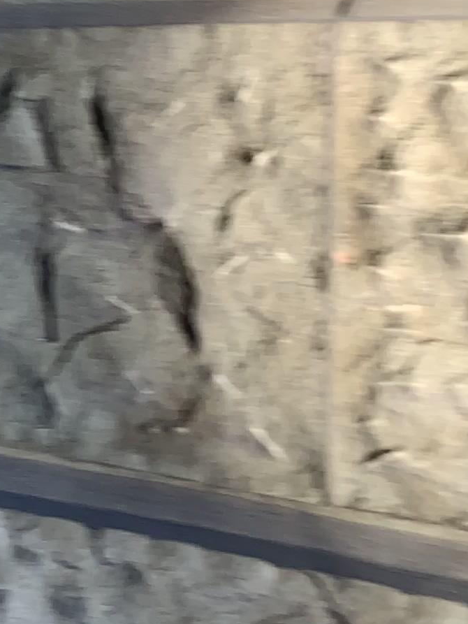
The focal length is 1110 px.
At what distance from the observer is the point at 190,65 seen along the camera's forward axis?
1.02 metres

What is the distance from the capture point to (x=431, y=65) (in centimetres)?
94

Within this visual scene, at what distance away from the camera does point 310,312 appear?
40.6 inches

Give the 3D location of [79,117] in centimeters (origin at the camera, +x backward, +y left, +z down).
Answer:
(-108, 15, -19)

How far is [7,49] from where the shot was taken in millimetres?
1081

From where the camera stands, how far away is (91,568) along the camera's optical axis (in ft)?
3.87

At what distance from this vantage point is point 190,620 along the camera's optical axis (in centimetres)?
116

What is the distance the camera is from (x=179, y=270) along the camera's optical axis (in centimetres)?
107

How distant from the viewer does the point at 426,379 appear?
3.31ft

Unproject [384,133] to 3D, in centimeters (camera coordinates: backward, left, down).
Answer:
(-97, -13, -16)

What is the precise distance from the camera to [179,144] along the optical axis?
1.03 m
